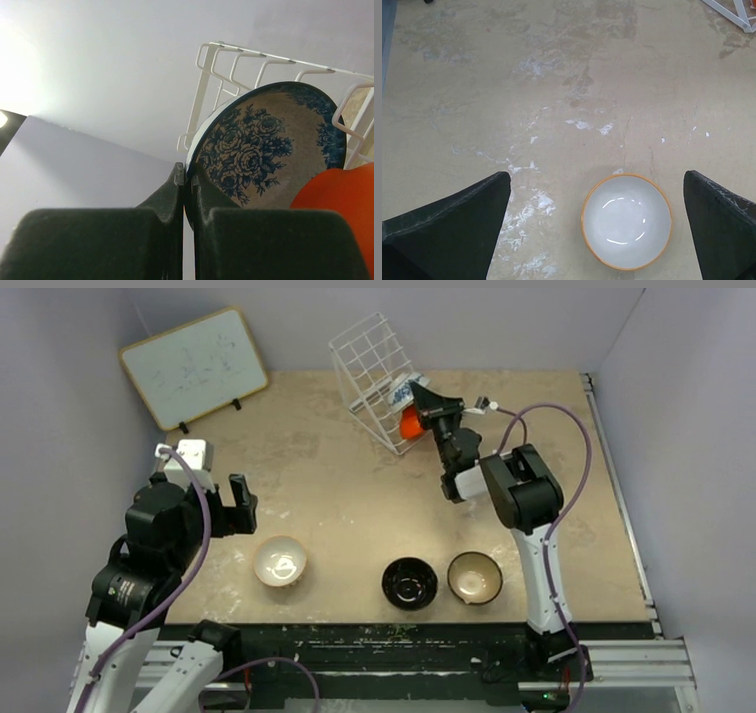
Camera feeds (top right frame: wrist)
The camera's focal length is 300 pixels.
the cream-white bowl at 627,222 width, estimated: 11.2 cm
the cream-white bowl at 627,222 camera distance: 39.0 cm
